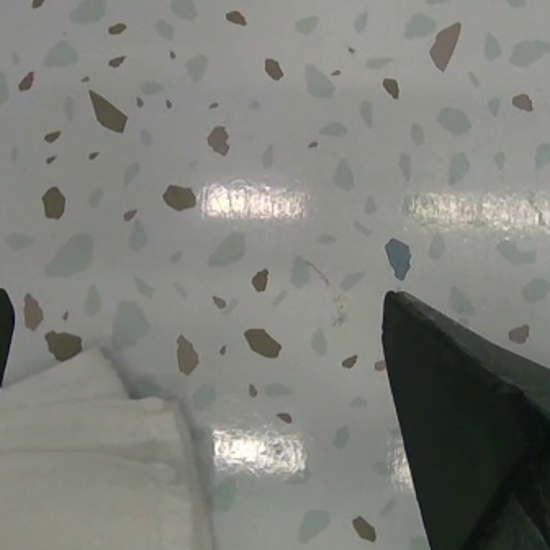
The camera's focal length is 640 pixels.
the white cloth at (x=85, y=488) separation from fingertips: 22 cm
